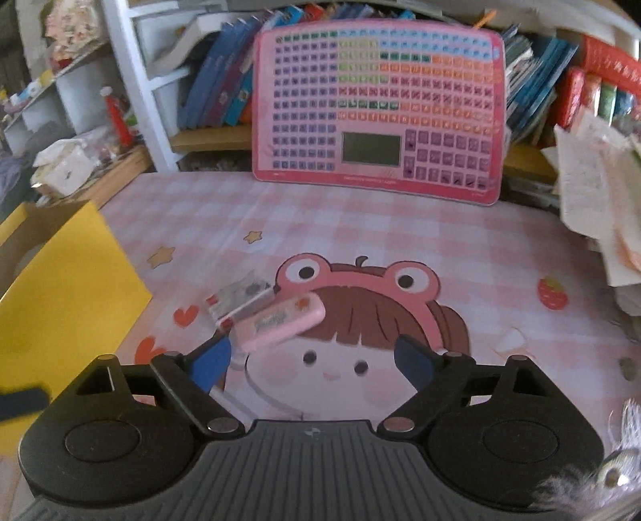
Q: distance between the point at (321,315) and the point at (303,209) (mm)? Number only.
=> 155
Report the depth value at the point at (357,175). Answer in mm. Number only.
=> 341
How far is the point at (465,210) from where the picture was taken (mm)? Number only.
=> 300
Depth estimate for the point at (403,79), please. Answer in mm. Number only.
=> 279
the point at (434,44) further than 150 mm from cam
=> yes
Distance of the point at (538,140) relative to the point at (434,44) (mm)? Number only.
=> 212
